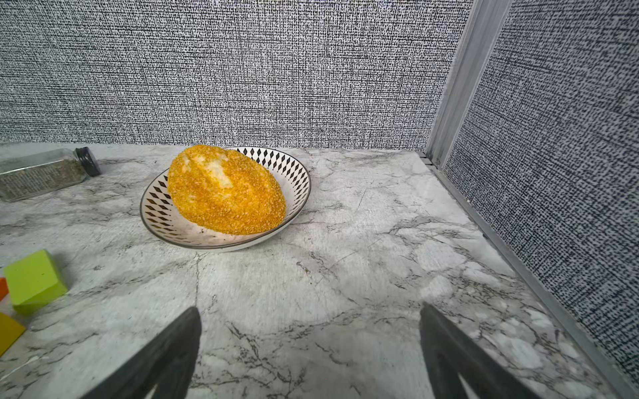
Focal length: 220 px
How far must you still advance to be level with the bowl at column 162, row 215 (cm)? Approximately 16.5 centimetres
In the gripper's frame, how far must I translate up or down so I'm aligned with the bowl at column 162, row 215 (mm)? 54 millimetres down
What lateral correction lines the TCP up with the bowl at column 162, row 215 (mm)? 180 millimetres to the left
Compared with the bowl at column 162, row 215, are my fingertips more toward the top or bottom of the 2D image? Bottom
